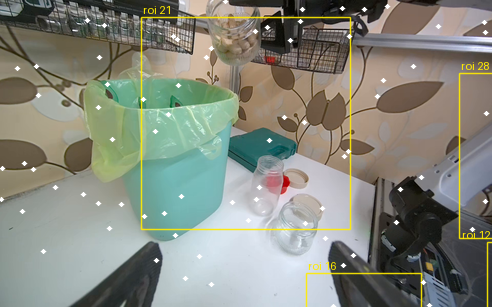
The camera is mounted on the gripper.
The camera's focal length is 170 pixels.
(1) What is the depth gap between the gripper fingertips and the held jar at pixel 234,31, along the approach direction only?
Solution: about 244 mm
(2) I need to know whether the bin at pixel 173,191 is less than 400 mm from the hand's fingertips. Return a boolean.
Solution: true
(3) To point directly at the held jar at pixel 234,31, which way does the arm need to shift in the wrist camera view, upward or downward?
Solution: up
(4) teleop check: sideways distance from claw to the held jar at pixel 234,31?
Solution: left by 16 mm
